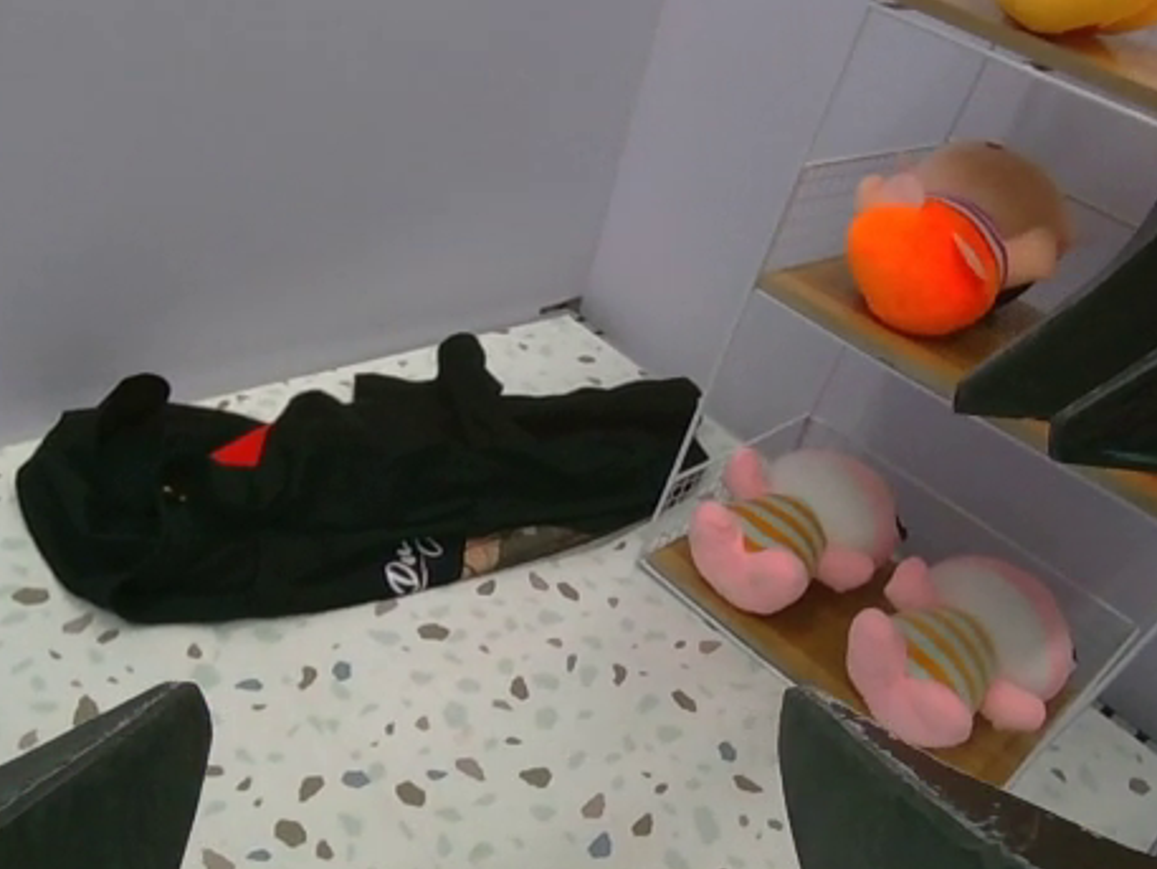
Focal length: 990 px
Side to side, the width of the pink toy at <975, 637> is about 14.9 cm.
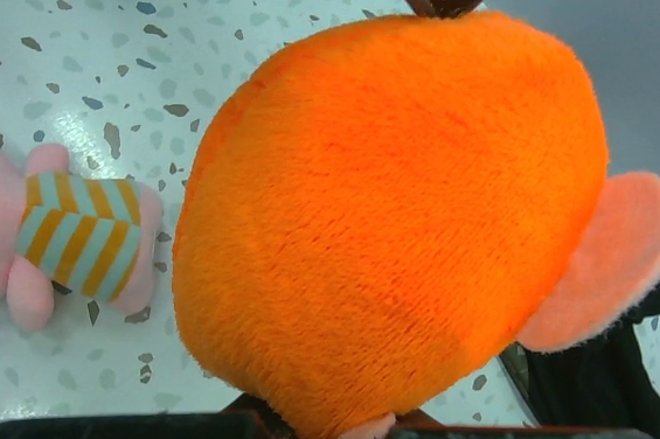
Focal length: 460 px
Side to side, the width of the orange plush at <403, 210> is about 8.5 cm.
